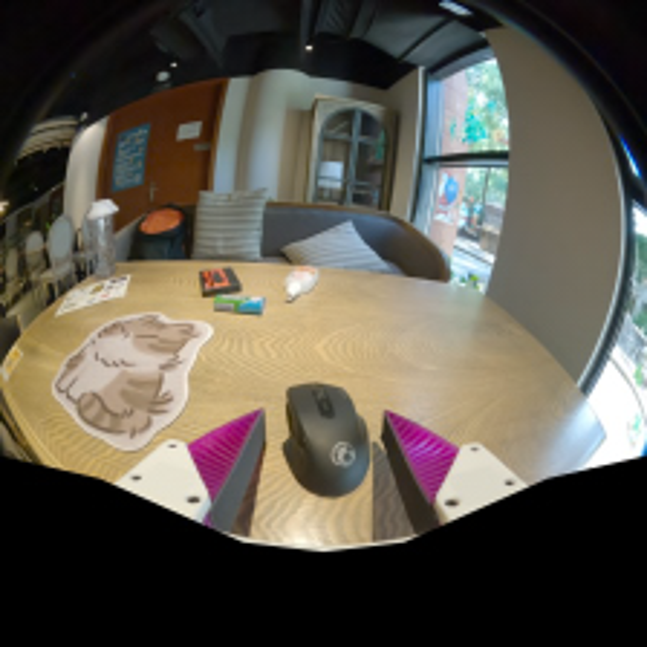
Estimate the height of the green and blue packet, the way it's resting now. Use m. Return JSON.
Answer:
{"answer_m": 0.022}
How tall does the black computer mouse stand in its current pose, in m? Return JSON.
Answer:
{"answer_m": 0.038}
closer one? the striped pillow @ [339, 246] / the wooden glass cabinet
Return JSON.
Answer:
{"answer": "striped pillow"}
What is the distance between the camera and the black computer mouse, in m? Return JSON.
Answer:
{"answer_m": 0.171}
